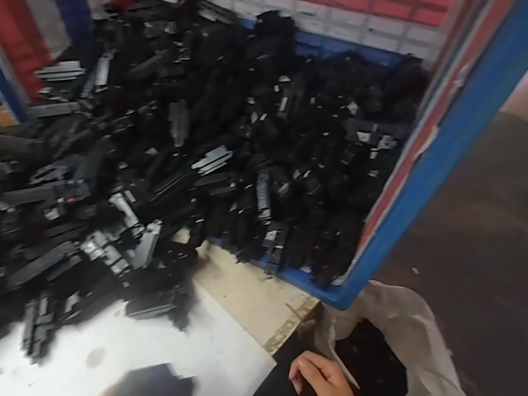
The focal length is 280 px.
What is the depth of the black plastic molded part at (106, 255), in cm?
47.5
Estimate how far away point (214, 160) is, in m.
0.53
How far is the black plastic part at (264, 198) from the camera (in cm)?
53.3
